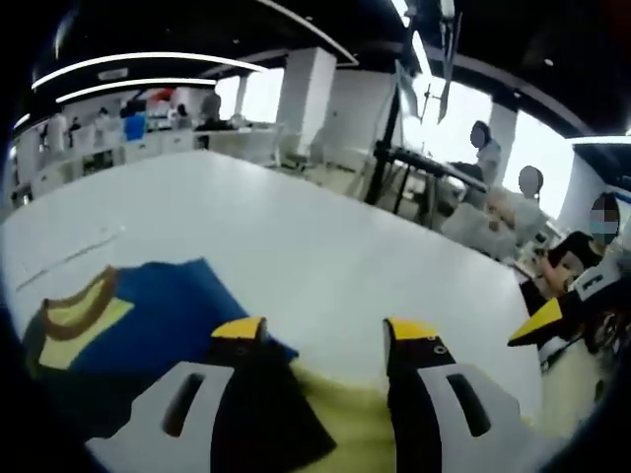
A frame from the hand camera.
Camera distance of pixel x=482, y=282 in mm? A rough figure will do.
Estimated at 261 mm.
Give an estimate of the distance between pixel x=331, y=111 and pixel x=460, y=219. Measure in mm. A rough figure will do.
About 4089 mm.
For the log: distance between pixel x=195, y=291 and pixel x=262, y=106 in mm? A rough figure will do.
Estimated: 5627 mm.
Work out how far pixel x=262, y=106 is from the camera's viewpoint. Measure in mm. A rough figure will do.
I'd say 4519 mm.
